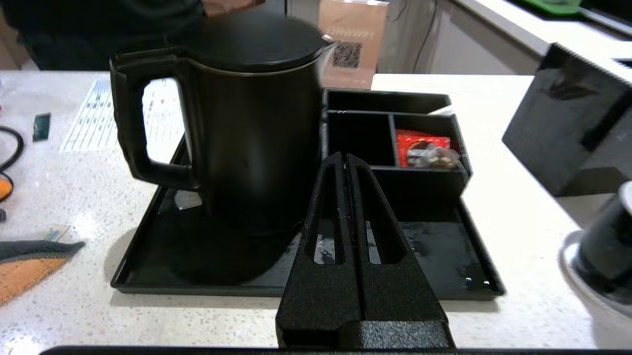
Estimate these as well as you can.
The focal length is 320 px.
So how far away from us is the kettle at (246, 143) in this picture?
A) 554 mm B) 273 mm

B)

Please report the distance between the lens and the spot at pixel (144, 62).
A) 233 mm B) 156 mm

A)

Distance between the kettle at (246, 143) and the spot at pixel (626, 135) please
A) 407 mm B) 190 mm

A)

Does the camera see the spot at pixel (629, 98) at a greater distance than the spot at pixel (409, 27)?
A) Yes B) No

B)

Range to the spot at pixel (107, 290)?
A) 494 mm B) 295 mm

B)

